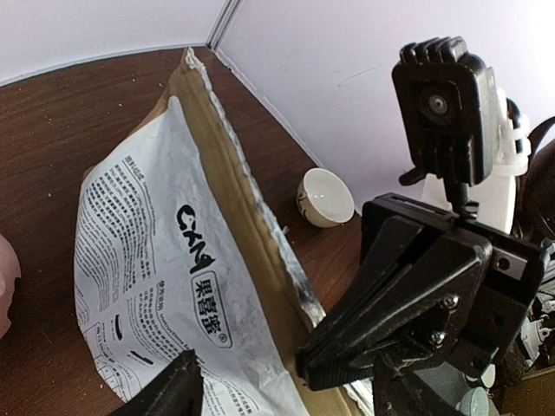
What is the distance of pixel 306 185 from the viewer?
0.539 metres

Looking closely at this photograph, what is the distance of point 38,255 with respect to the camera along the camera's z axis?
28.1 cm

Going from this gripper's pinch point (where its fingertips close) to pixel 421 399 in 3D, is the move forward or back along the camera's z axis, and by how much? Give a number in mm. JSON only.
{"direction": "back", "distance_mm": 33}

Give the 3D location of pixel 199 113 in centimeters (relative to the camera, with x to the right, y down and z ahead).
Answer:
(-4.7, -5.7, 14.9)

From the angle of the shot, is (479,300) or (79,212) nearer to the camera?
(479,300)

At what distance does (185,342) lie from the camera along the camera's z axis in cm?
14.2

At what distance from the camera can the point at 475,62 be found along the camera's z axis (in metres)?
0.070

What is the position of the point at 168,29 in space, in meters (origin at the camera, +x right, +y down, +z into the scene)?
(-0.292, -0.469, 0.588)

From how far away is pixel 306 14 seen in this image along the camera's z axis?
58.0 cm

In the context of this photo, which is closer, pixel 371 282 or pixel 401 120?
pixel 371 282

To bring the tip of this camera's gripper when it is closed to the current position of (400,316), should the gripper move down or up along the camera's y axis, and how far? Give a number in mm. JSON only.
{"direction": "up", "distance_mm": 18}

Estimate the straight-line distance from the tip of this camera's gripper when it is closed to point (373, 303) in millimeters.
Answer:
38

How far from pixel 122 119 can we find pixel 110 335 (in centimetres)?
41.7

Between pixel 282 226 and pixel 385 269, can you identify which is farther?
pixel 282 226

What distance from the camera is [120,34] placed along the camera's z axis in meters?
0.492

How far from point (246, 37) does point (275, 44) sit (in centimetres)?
10.3

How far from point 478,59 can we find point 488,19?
54.7 centimetres

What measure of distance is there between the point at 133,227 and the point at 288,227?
1.185 feet

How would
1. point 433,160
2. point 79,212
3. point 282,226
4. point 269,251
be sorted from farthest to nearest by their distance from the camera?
point 282,226 > point 79,212 > point 269,251 > point 433,160

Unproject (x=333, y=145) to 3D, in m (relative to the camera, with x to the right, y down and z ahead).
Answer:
(0.118, -0.174, 0.687)

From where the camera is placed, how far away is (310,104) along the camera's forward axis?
2.226 ft

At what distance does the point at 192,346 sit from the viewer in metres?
0.140

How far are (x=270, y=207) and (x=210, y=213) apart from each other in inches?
15.07

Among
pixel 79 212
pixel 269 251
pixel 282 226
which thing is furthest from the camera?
pixel 282 226

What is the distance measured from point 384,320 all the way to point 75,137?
0.504 metres

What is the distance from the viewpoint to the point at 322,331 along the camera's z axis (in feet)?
0.315

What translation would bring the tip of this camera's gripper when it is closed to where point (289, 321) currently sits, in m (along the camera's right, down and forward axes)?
(0.001, -0.007, 0.030)
